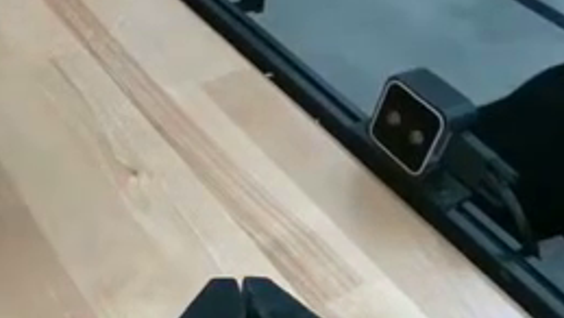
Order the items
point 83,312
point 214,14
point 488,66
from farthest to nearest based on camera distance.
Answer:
1. point 488,66
2. point 214,14
3. point 83,312

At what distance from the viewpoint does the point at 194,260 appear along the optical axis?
0.358m

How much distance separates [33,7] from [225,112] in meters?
0.179

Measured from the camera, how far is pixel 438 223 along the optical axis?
15.75 inches

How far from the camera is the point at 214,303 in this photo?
0.301 feet

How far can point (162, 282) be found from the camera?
0.346m

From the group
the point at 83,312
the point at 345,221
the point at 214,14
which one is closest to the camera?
the point at 83,312

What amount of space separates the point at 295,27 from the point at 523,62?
0.631 metres

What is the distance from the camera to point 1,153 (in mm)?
393

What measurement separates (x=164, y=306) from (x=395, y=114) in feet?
0.560

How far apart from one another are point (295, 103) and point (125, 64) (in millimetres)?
118

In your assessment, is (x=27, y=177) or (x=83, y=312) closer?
(x=83, y=312)

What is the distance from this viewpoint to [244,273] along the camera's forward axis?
0.357 metres

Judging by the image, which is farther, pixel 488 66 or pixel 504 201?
pixel 488 66

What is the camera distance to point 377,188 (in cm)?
41.9

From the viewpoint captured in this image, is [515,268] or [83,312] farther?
[515,268]

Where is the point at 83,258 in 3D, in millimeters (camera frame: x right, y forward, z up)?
(-101, 348, -51)

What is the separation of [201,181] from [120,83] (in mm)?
103

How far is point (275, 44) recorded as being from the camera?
50.4cm

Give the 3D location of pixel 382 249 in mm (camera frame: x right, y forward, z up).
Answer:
(51, 383, -48)

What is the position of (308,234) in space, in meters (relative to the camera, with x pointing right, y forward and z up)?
(0.013, 0.384, -0.041)

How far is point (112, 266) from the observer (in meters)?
0.348

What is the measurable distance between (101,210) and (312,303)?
0.403 ft
